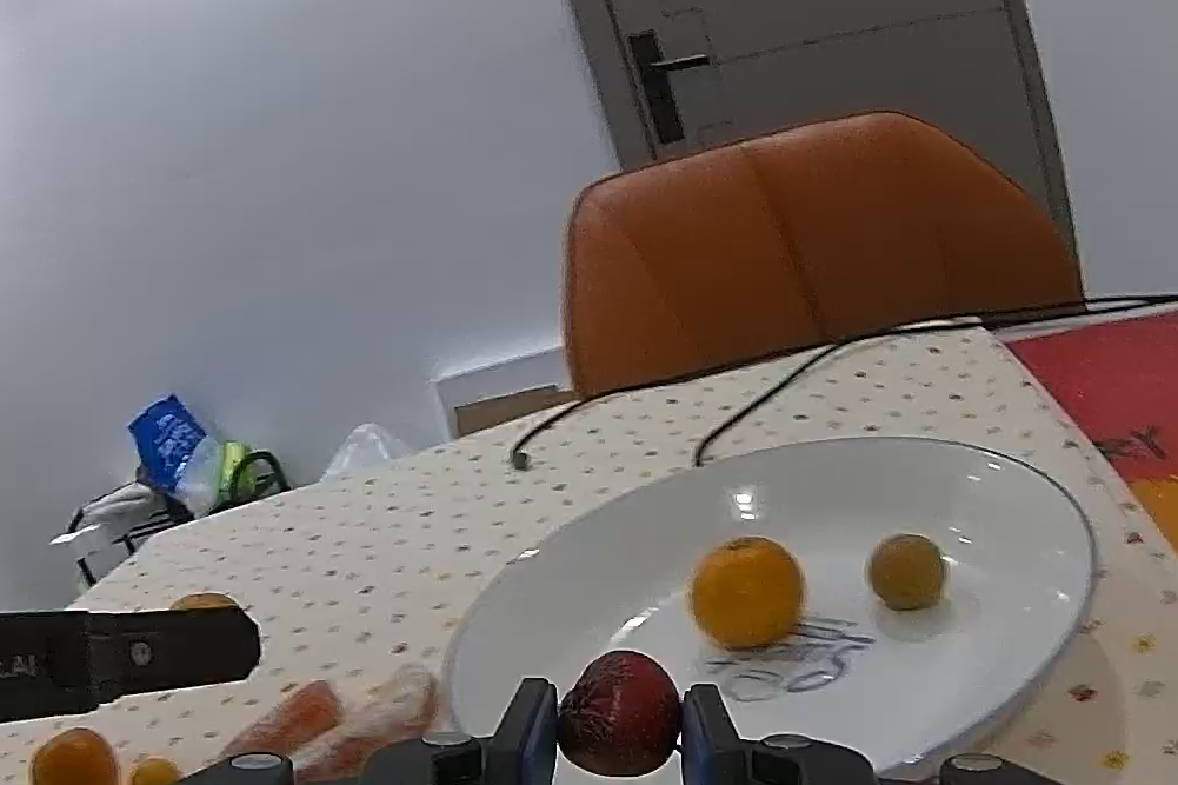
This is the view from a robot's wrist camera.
The breadth of the brownish fruit at [904, 566] is about 2.7 centimeters.
Of the white plate and the red fruit at [623, 704], the one nearer the lens is the red fruit.
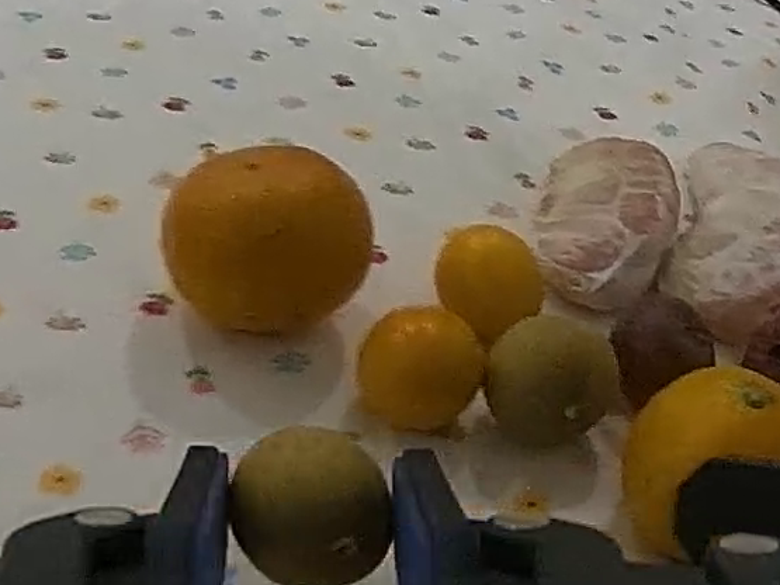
The breadth of the big orange at [269, 235] is about 4.4 centimeters.
Of the smaller brownish-green fruit at [308, 502] and the big orange at [269, 235], the one nearer the lens is the smaller brownish-green fruit.
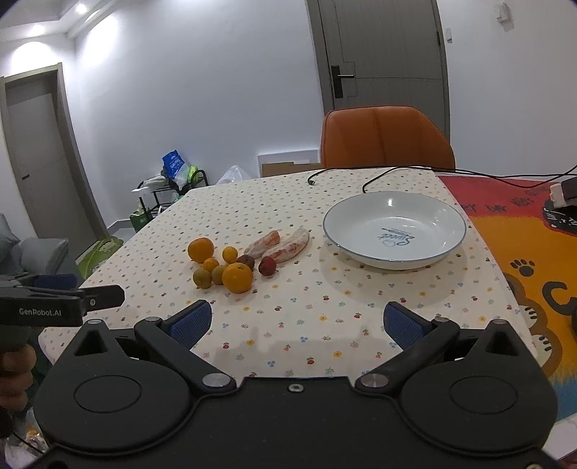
Of the big orange at [237, 276] and the white plate, the one nearer the lens is the big orange.
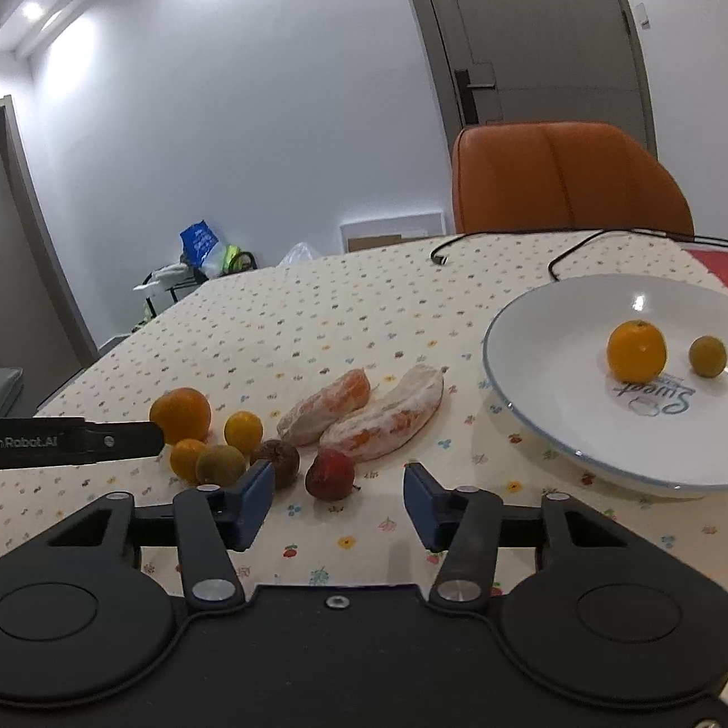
Of the red fruit at [330, 476] and the smaller yellowish fruit at [243, 430], the one nearer the lens is the red fruit.
